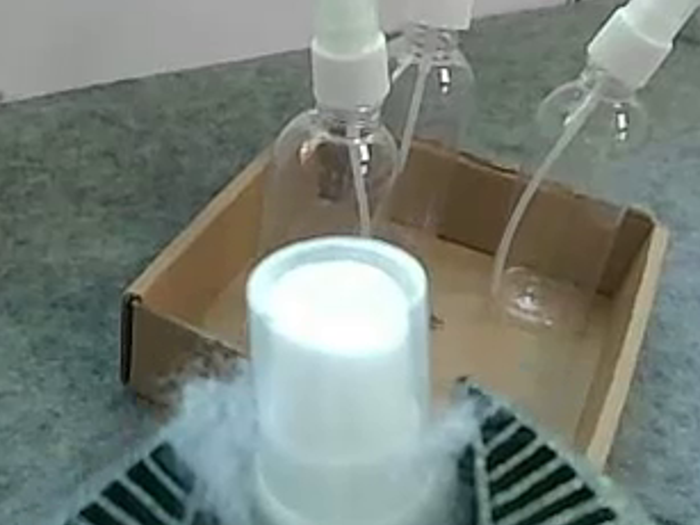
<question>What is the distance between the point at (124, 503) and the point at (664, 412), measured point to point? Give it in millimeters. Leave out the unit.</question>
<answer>303</answer>
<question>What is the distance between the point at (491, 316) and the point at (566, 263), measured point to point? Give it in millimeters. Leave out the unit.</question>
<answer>42</answer>
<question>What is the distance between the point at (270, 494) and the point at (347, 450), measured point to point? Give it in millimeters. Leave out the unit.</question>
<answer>11</answer>
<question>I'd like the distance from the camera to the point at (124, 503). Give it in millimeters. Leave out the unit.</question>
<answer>110</answer>
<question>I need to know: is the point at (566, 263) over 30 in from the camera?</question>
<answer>nope</answer>
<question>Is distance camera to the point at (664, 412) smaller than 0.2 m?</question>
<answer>nope</answer>
